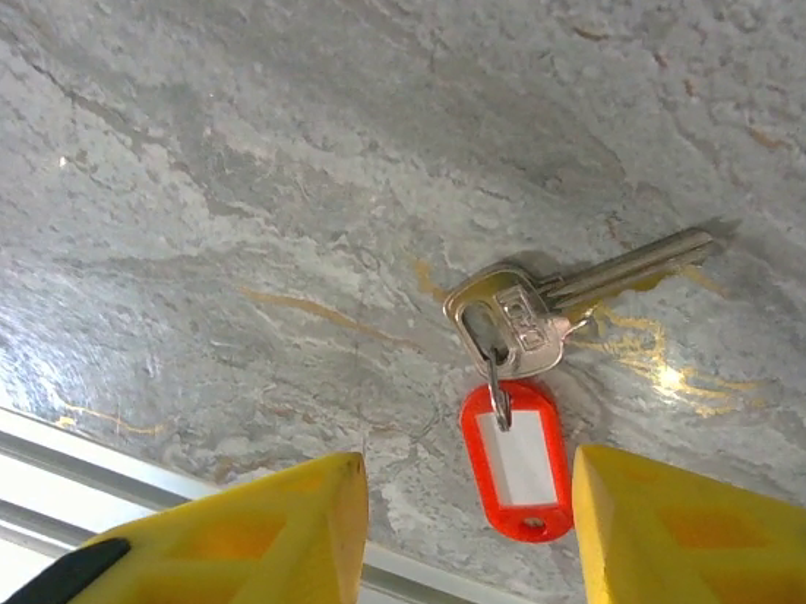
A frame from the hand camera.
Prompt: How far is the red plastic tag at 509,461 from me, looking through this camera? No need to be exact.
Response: 133 mm

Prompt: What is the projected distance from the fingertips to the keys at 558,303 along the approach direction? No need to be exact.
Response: 31 mm

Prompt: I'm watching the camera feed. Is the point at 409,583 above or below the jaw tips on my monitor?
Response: below

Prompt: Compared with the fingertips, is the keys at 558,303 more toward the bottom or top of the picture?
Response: top

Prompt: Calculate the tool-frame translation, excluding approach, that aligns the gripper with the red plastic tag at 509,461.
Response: right by 10 mm, down by 27 mm

